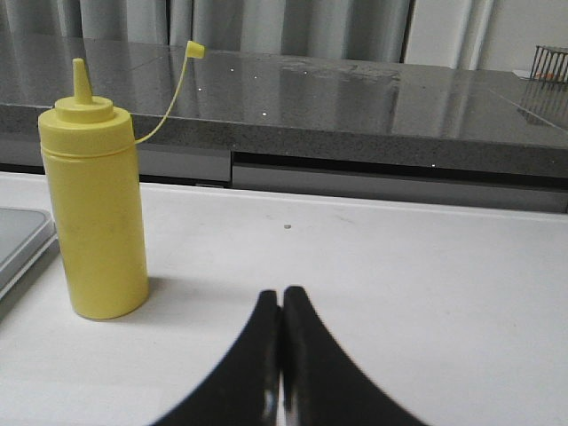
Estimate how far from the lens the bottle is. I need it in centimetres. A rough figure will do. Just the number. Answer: 29
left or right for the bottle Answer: left
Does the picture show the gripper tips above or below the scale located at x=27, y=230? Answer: below
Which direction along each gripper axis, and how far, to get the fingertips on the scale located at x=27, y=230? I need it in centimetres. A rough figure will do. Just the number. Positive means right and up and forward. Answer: -24, -10, 27
